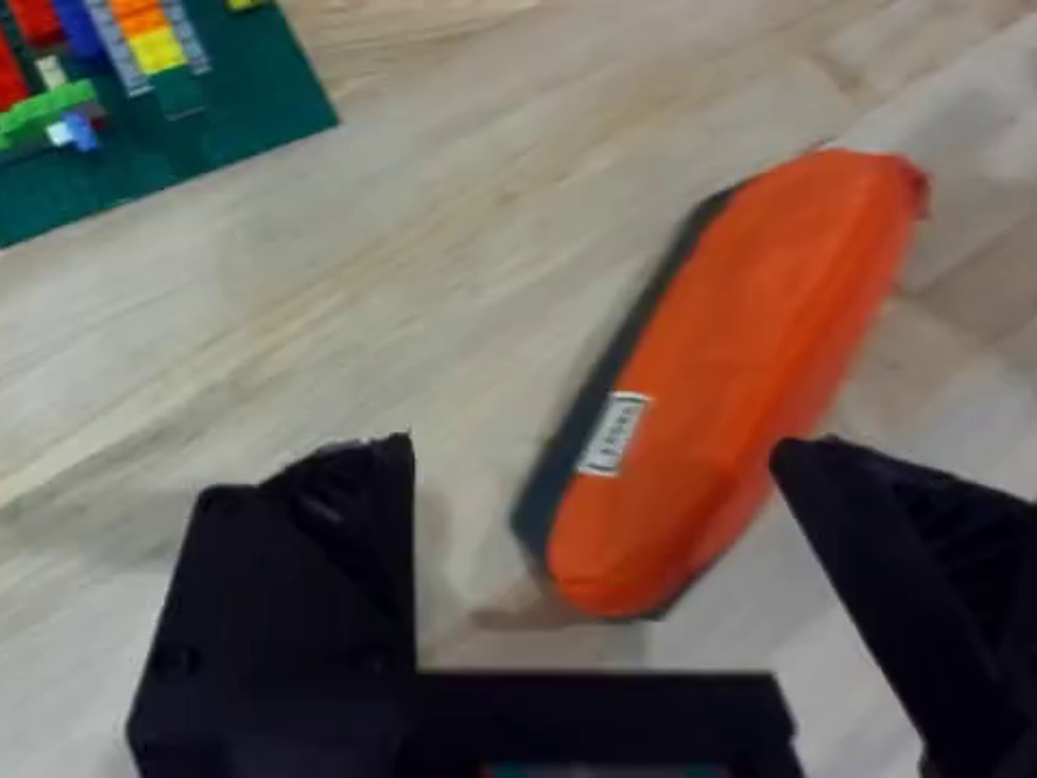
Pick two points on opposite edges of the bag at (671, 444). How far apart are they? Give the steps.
Physical span ~ 22.8 cm
Edges: (570, 603), (861, 151)
Span in pixels = sqrt((861 - 570)**2 + (603 - 151)**2) = 538 px
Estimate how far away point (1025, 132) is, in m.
0.441
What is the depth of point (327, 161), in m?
0.365
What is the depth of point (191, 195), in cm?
35.0
